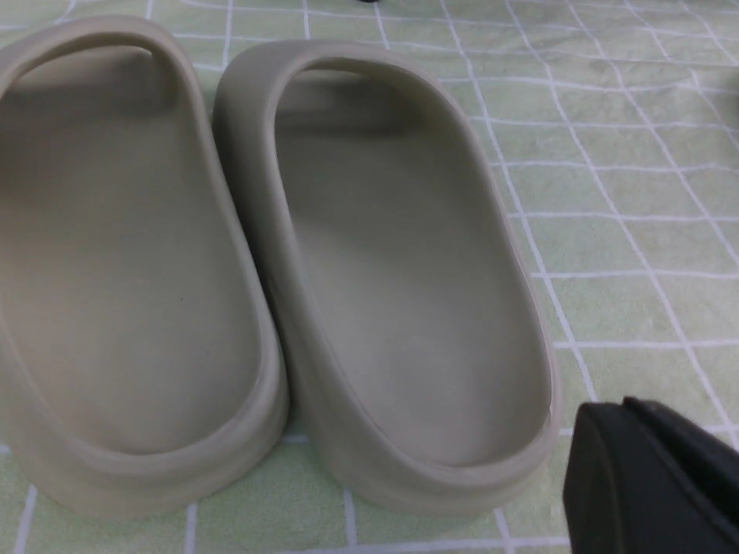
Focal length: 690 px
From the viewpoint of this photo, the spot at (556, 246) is 0.32 m away.
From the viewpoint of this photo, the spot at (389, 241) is 0.28 m away.
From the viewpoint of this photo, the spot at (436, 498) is 0.20 m away.
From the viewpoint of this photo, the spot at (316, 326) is 0.22 m away.
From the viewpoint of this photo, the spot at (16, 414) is 0.20 m away.
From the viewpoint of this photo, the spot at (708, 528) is 0.08 m away.
